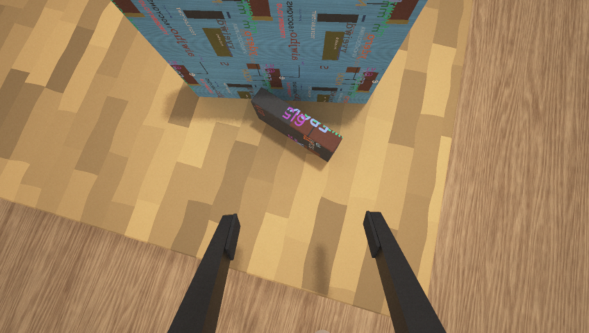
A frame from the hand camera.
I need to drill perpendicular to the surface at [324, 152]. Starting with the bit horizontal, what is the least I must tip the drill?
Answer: 0°.
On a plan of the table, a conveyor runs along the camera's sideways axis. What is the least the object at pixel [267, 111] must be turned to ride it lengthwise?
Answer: 34°.
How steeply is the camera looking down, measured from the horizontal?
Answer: 79°.
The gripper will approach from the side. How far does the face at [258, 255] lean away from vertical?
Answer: 90°.
